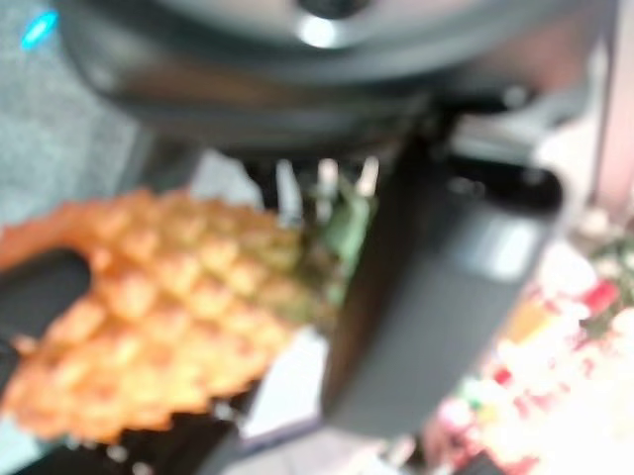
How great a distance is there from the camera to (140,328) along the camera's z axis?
89 mm

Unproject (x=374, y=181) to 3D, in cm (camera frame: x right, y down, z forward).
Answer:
(1.8, -2.8, 12.3)

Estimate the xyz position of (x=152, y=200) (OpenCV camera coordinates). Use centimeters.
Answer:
(-6.2, -1.7, 10.5)

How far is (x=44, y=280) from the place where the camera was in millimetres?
76

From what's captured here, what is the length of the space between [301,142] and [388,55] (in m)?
0.026

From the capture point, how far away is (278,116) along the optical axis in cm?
5.5

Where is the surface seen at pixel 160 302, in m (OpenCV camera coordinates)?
(-0.052, 0.016, 0.091)

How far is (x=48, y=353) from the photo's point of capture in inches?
3.26

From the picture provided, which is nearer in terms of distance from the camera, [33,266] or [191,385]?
[33,266]

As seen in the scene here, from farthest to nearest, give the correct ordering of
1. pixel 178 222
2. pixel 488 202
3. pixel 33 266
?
pixel 178 222, pixel 33 266, pixel 488 202

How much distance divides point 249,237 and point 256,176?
26 mm

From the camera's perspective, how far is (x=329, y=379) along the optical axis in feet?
0.221

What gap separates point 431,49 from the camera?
0.143 feet

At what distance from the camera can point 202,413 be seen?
0.131 m

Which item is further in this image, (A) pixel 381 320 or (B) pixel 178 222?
(B) pixel 178 222

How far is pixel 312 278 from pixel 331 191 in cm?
3.8

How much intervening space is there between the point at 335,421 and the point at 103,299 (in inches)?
2.86

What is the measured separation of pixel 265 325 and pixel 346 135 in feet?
0.260

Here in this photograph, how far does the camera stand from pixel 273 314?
114 millimetres

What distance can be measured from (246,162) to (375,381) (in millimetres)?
77

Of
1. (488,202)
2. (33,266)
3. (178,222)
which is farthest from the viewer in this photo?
(178,222)

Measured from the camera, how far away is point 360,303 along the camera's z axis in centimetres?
5.8
